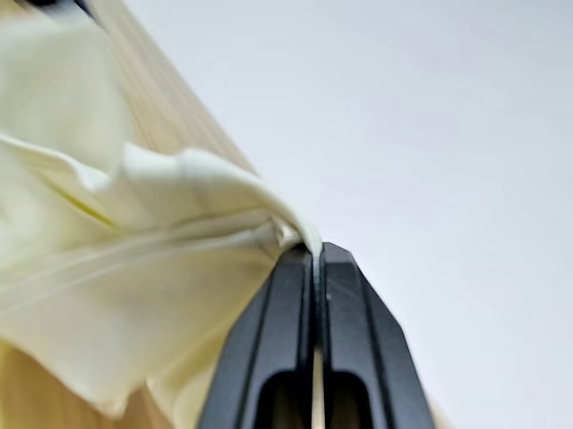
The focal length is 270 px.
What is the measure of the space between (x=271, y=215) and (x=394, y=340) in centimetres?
5.0

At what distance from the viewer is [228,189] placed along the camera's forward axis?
0.088m

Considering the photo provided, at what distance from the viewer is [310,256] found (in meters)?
0.079

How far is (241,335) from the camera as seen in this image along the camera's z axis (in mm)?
61

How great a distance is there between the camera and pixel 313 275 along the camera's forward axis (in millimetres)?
76

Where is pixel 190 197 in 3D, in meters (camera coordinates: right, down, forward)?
(-0.034, -0.011, 0.092)

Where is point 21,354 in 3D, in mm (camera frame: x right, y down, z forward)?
(-183, 84, 180)

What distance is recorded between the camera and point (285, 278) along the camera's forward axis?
0.233 feet

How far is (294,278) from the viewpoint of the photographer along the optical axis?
0.071 metres

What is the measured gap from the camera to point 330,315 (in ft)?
0.204

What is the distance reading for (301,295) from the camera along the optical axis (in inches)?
2.62

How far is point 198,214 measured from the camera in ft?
0.313

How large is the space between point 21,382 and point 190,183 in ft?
0.684

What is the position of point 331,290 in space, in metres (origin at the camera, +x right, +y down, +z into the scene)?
(0.010, 0.015, 0.067)
